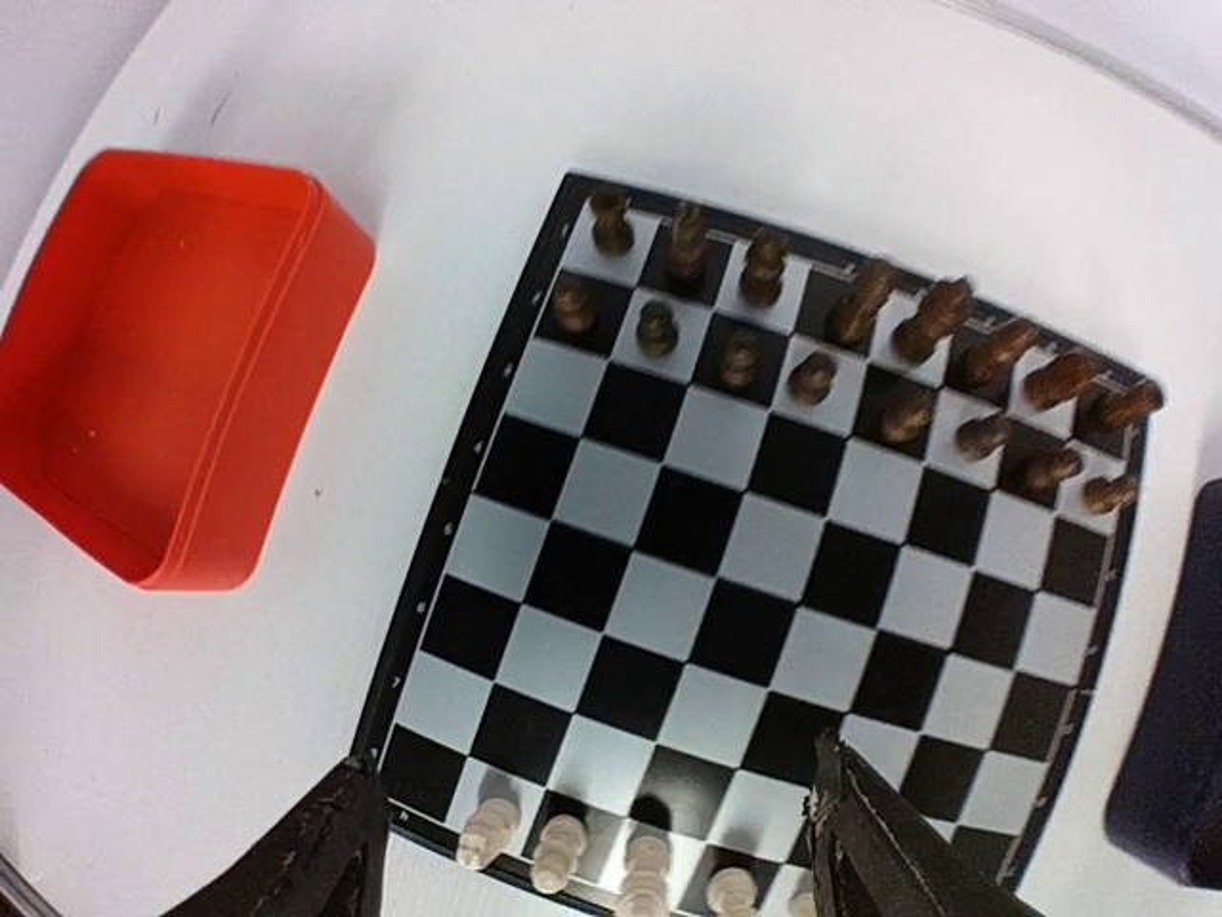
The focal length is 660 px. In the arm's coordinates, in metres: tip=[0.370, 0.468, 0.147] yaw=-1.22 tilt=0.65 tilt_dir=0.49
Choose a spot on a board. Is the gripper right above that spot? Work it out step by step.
Board: pixel (676, 574)
Spot straight below the gripper: (637, 674)
Gap right in the image: about 0.015 m
Gap up in the image: about 0.036 m
Image right, in the arm's axes = (cos(yaw), sin(yaw)) = (cos(-1.22), sin(-1.22)) = (0.344, -0.939)
Image up, in the arm's axes = (-sin(yaw), cos(yaw)) = (0.939, 0.344)
Move = gap right * image right + gap up * image up = 0.015 * (0.344, -0.939) + 0.036 * (0.939, 0.344) = (0.039, -0.002) m
Goal = tip + move = (0.370, 0.468) + (0.039, -0.002) = (0.409, 0.466) m
Length of the move = sqrt(0.039^2 + (-0.002)^2) = 0.039 m
Lined up (within 0.02 m)? 0.039 >= 0.02, so no
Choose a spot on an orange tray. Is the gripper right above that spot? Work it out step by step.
Orange tray: pixel (193, 287)
Spot straight below the gripper: (637, 674)
Gap right in the image: about -0.226 m
Gap up in the image: about 0.182 m
Image right, in the arm's axes = (cos(yaw), sin(yaw)) = (cos(-1.22), sin(-1.22)) = (0.344, -0.939)
Image up, in the arm's axes = (-sin(yaw), cos(yaw)) = (0.939, 0.344)
Move = gap right * image right + gap up * image up = -0.226 * (0.344, -0.939) + 0.182 * (0.939, 0.344) = (0.093, 0.275) m
Goal = tip + move = (0.370, 0.468) + (0.093, 0.275) = (0.463, 0.743) m
Length of the move = sqrt(0.093^2 + 0.275^2) = 0.290 m
Lined up (within 0.02 m)? 0.290 >= 0.02, so no
